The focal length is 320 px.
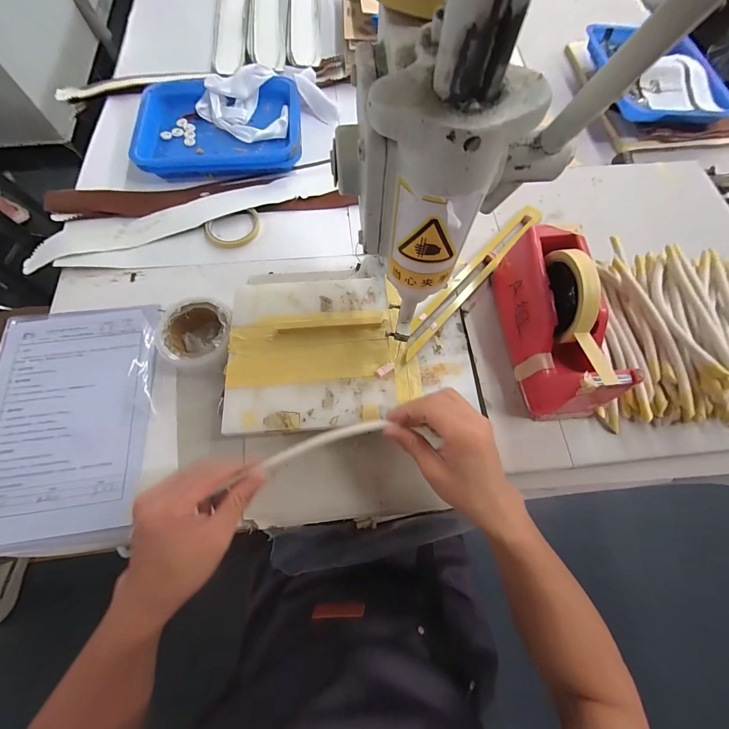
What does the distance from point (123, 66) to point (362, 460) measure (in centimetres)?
192.7

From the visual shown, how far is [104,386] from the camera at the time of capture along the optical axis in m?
0.436

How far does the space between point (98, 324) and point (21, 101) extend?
1.960 m

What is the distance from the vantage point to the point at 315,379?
0.386 metres

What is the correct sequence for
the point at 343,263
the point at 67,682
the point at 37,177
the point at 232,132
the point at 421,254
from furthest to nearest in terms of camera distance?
the point at 37,177, the point at 232,132, the point at 343,263, the point at 67,682, the point at 421,254

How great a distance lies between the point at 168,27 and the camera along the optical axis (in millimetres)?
1362

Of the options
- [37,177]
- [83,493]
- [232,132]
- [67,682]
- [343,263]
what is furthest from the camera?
[37,177]

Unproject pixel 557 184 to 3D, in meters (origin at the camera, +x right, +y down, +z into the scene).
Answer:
(0.294, -0.274, 0.488)

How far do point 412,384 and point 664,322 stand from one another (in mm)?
281

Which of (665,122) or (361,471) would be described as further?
(665,122)

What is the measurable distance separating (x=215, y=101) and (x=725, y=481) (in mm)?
1213

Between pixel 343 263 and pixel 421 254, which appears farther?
pixel 343 263

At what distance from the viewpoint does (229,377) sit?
384 mm

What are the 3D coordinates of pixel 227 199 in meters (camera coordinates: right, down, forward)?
(-0.228, -0.275, 0.533)

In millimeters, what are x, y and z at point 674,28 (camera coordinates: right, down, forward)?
(129, -140, 134)

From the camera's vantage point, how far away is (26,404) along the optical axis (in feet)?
1.393

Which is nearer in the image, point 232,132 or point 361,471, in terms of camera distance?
point 361,471

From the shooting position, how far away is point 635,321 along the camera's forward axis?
0.367 metres

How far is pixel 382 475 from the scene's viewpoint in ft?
1.343

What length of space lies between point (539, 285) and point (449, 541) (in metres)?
0.440

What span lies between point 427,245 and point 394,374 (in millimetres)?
197

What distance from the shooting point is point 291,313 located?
0.415m

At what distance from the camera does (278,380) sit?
15.21 inches
